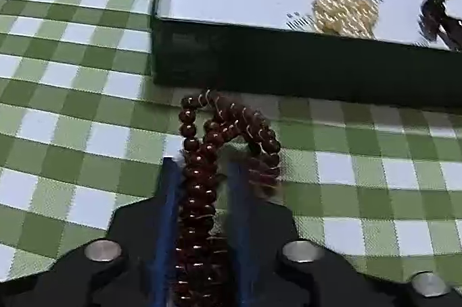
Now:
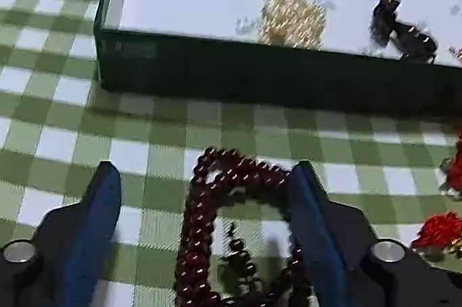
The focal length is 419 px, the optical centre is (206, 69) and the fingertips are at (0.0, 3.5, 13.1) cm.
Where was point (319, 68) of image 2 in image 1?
[375, 60]
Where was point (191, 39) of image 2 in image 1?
[251, 29]
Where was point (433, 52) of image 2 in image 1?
out of view
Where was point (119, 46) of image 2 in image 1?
[175, 37]
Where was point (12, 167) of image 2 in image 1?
[61, 164]
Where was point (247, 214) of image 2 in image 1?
[310, 211]
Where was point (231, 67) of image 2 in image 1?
[288, 58]
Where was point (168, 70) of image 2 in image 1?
[225, 62]
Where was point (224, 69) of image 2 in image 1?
[281, 61]
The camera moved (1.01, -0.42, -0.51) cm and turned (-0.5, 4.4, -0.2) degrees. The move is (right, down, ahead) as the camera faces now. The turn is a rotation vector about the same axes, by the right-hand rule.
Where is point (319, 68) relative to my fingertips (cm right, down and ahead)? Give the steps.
Same point in image 1: (375, 60)
Lens distortion: too large to triangulate
Depth by eye ≈ 16.8 cm
Right of the camera ≈ 4.7 cm
Down from the camera ≈ 0.0 cm
From the fingertips = (right, down, depth) - fingertips = (4.7, 0.0, 16.8) - (0.0, 3.5, 13.1) = (4.7, -3.5, 3.7) cm
Would closing now pinch that exact spot? no
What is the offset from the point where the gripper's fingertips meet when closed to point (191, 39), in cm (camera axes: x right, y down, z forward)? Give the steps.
Same point in image 1: (251, 29)
Lens distortion: small
Without the rotation = (251, 29) rotated by (0.5, -4.4, 0.2) degrees = (219, 26)
Shift in x = 219 - 191 = 28 px
Pixels from centre = 219 - 206 = 13 px
Depth = (focal length * move right - pixels from centre * move ahead) / shift = (419 * 1.01 - 13 * (-0.51)) / 28 = (423.19 - (-6.63)) / 28 = 429.82 / 28 = 15.4 cm
Right of the camera = (x - centre x) * depth / focal length = (191 - 206) * 15.4 / 419 = -0.6 cm
Down from the camera = (y - centre y) * depth / focal length = (39 - 69) * 15.4 / 419 = -1.1 cm
From the fingertips = (right, down, depth) - fingertips = (-0.6, -1.1, 15.4) - (0.0, 3.5, 13.1) = (-0.6, -4.6, 2.3) cm
Would closing now pinch that exact spot? no
